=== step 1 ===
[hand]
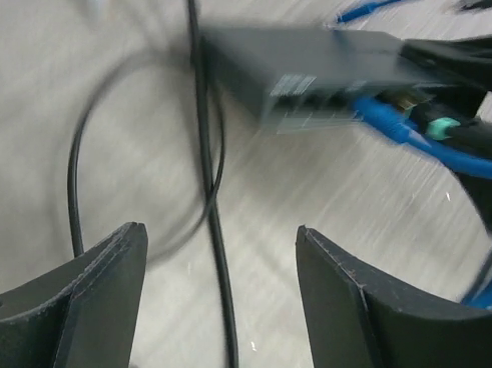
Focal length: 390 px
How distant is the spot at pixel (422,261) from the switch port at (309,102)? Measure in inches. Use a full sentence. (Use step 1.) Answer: The switch port at (309,102) and the spot at pixel (422,261) sit about 9.5 inches from each other.
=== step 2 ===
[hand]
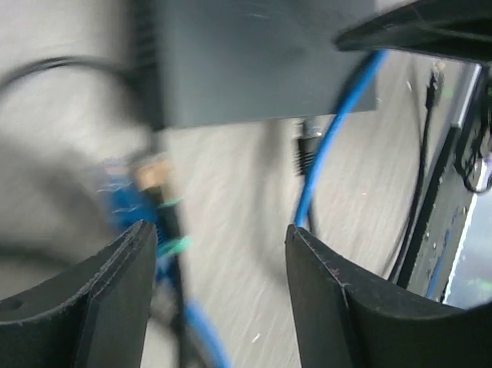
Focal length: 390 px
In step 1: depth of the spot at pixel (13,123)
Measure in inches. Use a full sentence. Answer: From where the picture was taken, the spot at pixel (13,123) is about 8.1 inches away.
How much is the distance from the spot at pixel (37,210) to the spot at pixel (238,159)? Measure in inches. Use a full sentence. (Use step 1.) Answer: As the crow flies, the spot at pixel (37,210) to the spot at pixel (238,159) is 5.2 inches.
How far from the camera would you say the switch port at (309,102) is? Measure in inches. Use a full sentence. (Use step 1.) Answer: In camera coordinates, the switch port at (309,102) has a depth of 8.3 inches.
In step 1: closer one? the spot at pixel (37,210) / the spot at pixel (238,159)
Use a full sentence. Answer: Out of the spot at pixel (37,210) and the spot at pixel (238,159), closest to the camera is the spot at pixel (37,210).
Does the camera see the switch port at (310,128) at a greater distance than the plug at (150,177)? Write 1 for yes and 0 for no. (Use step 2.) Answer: 1
